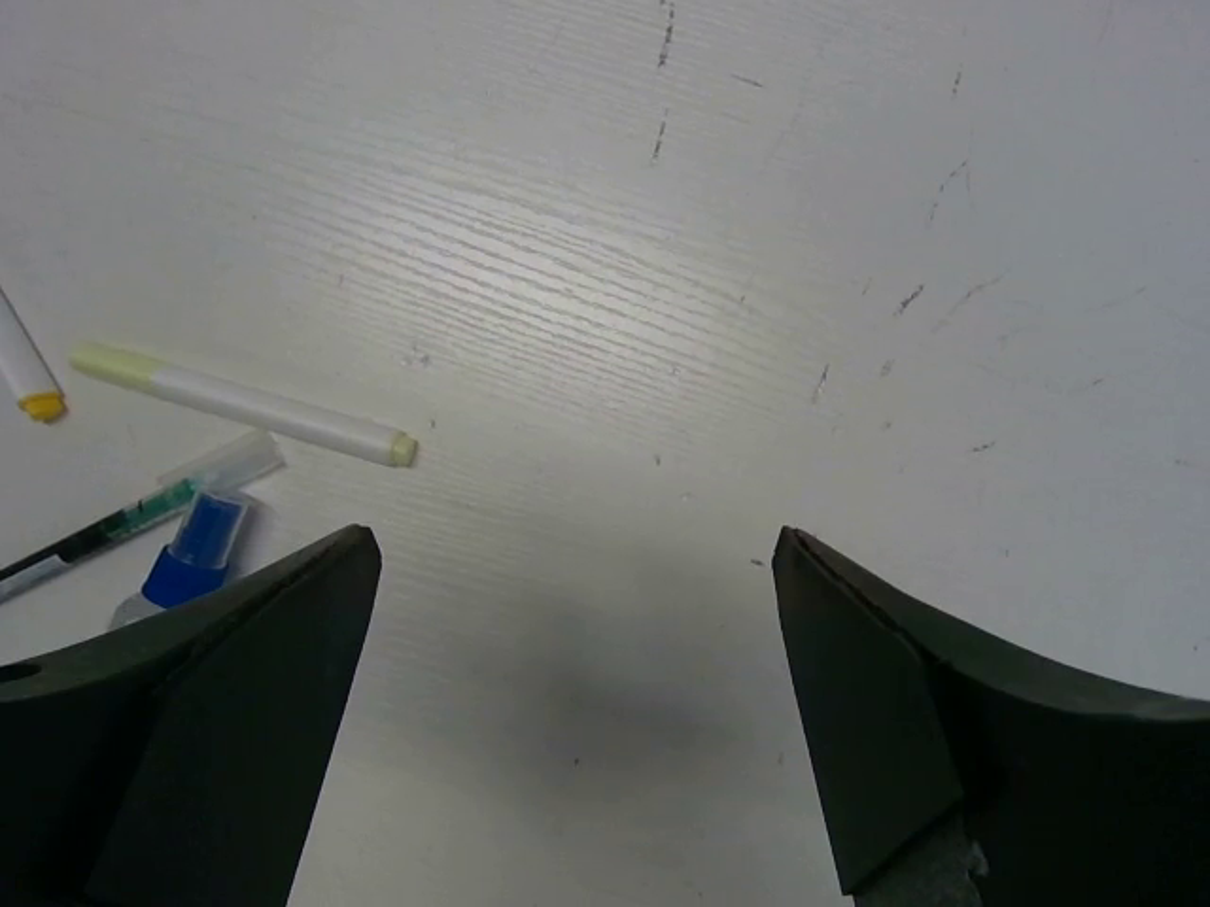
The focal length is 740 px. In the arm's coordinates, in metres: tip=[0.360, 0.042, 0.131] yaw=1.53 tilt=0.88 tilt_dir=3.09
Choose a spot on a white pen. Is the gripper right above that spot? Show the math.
White pen: pixel (140, 373)
Where the gripper would land: (583, 509)
Gap right in the image: about -0.158 m
Gap up in the image: about 0.048 m
Image right, in the arm's axes = (cos(yaw), sin(yaw)) = (cos(1.53), sin(1.53)) = (0.041, 0.999)
Image up, in the arm's axes = (-sin(yaw), cos(yaw)) = (-0.999, 0.041)
Move = gap right * image right + gap up * image up = -0.158 * (0.041, 0.999) + 0.048 * (-0.999, 0.041) = (-0.054, -0.156) m
New position = tip + move = (0.360, 0.042) + (-0.054, -0.156) = (0.306, -0.114) m
Length of the move = sqrt((-0.054)^2 + (-0.156)^2) = 0.165 m
Lined up (within 0.02 m)? 0.165 >= 0.02, so no
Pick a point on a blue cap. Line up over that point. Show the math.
Blue cap: pixel (191, 565)
Where the gripper would land: (583, 509)
Gap right in the image: about -0.129 m
Gap up in the image: about -0.018 m
Image right, in the arm's axes = (cos(yaw), sin(yaw)) = (cos(1.53), sin(1.53)) = (0.041, 0.999)
Image up, in the arm's axes = (-sin(yaw), cos(yaw)) = (-0.999, 0.041)
Move = gap right * image right + gap up * image up = -0.129 * (0.041, 0.999) + (-0.018) * (-0.999, 0.041) = (0.013, -0.130) m
New position = tip + move = (0.360, 0.042) + (0.013, -0.130) = (0.373, -0.088) m
Length of the move = sqrt(0.013^2 + (-0.130)^2) = 0.131 m
Lined up already (within 0.02 m)? 0.131 >= 0.02, so no
